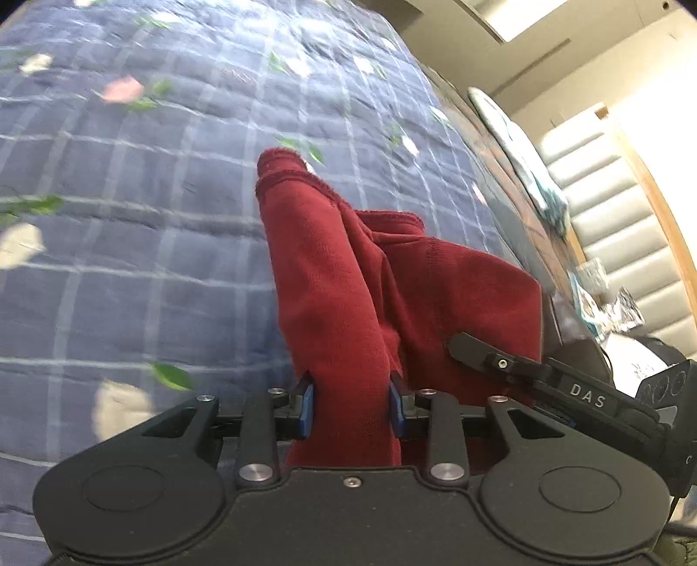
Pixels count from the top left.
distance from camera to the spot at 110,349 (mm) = 173
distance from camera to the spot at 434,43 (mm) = 1260
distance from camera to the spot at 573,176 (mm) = 1252
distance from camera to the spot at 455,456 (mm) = 65
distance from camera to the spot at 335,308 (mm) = 136
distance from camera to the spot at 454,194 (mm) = 524
